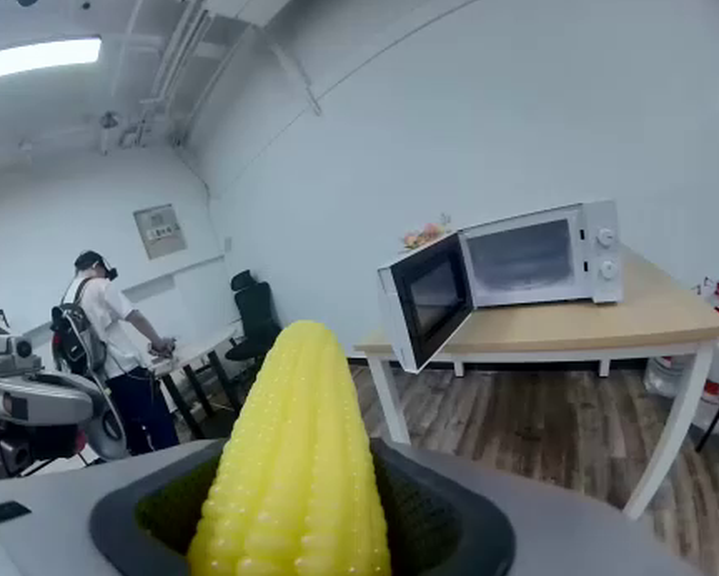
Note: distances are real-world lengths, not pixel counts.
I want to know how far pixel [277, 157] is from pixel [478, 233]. approximately 1.818 meters
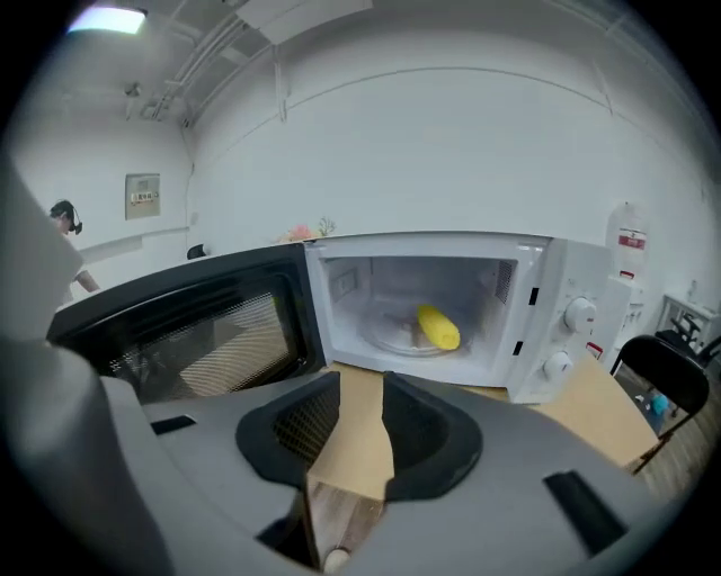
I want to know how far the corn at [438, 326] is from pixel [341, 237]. approximately 0.213 meters
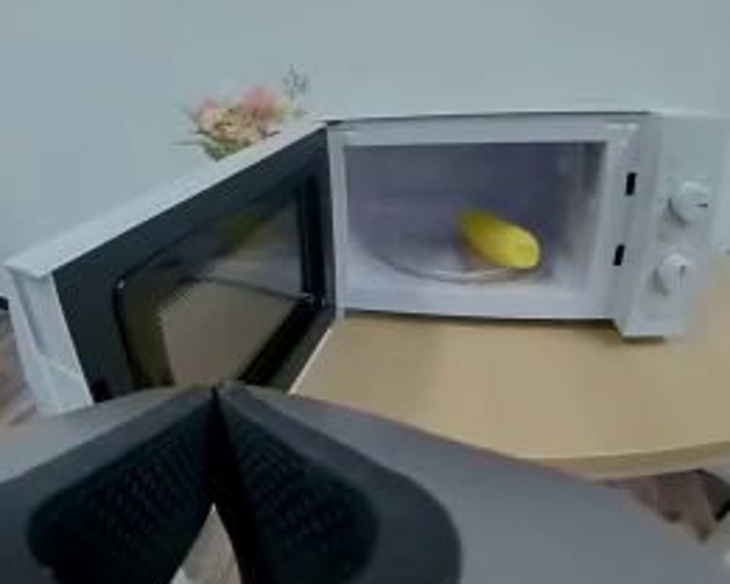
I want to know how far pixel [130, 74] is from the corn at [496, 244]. approximately 1.235 meters
